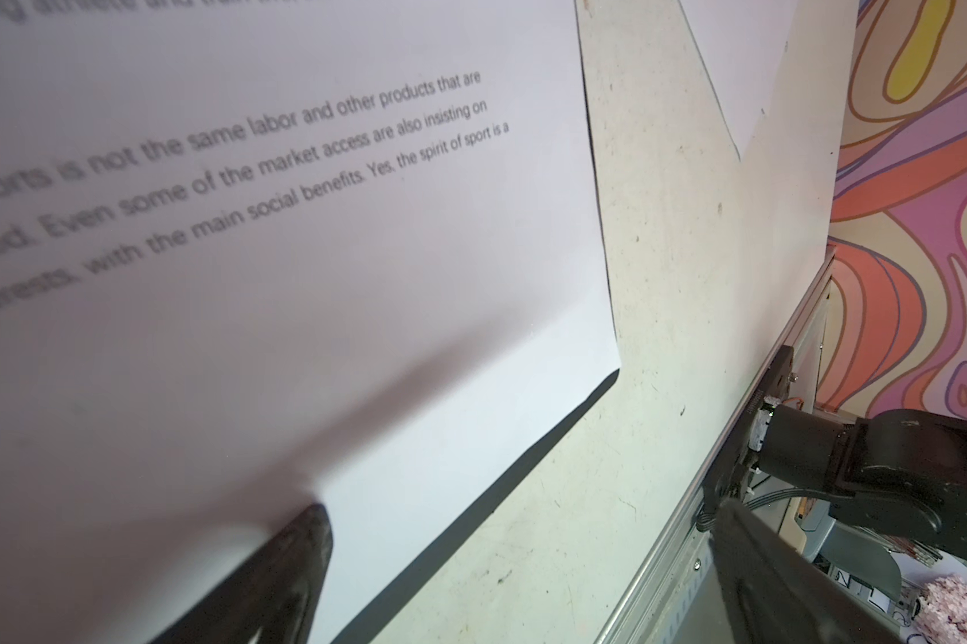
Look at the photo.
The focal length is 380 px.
Query: What's the fingertip-to-target distance if the target is the page near (287, 302)? Answer in cm. No need to be exact. Leave out the unit.
Result: 7
